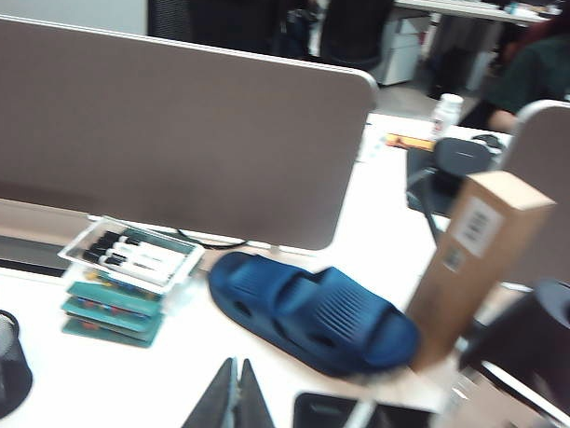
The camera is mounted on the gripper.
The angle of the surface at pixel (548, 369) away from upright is 6 deg.
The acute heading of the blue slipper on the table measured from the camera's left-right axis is 29 deg.
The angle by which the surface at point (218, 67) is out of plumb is 2 deg.
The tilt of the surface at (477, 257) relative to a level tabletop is 89 deg.
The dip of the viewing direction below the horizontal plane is 37 deg.
